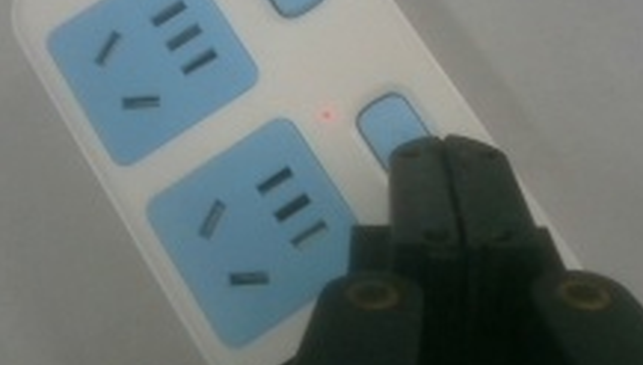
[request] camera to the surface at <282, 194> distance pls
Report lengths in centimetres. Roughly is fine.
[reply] Close to 13 centimetres.
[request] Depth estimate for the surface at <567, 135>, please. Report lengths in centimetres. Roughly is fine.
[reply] I'd say 15 centimetres.
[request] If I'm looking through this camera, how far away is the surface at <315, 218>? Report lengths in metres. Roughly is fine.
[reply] Approximately 0.13 metres.
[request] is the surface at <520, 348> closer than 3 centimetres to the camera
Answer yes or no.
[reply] no
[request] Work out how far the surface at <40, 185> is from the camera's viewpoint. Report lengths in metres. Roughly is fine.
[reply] 0.16 metres or so.
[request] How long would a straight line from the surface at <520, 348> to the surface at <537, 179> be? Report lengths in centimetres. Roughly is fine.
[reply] Around 8 centimetres, point to point.
